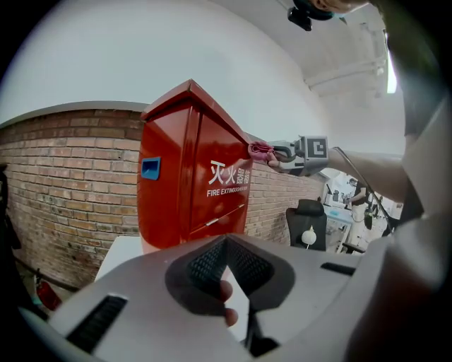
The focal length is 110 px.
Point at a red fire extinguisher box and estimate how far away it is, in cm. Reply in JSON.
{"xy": [195, 171], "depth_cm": 15.3}
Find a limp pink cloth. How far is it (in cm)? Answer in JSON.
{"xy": [258, 148], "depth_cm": 29.8}
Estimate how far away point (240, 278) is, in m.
0.082
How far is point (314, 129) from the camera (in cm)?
117.6
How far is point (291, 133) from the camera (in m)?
0.859
